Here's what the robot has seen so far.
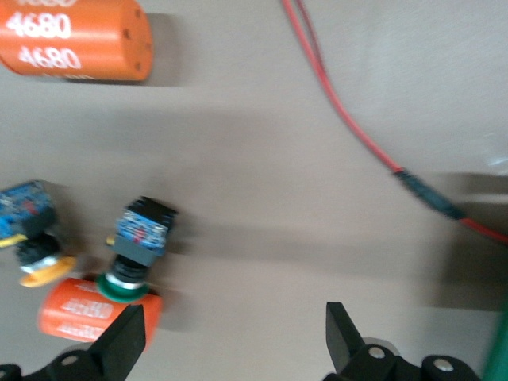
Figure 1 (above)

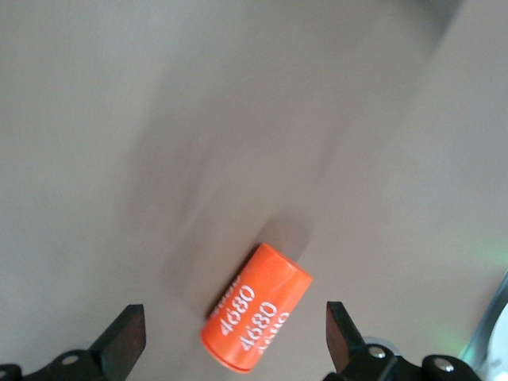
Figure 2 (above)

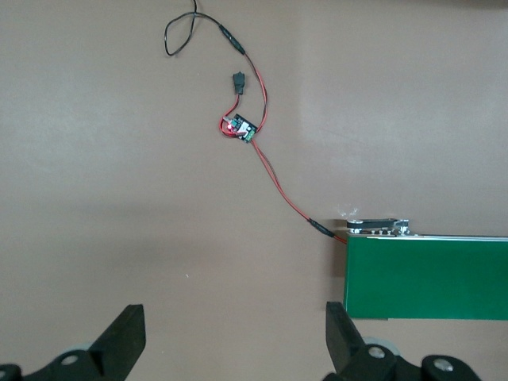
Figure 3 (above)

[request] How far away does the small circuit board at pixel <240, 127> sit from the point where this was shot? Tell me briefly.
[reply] Approximately 57.6cm.
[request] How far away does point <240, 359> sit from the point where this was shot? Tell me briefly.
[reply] About 63.5cm.
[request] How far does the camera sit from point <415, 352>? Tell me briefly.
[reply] About 63.6cm.
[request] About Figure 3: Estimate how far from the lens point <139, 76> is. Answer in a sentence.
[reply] It's about 57.5cm away.
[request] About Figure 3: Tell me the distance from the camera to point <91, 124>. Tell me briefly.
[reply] 58.3cm.
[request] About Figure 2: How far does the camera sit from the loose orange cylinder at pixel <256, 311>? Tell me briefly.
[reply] Maybe 20.8cm.
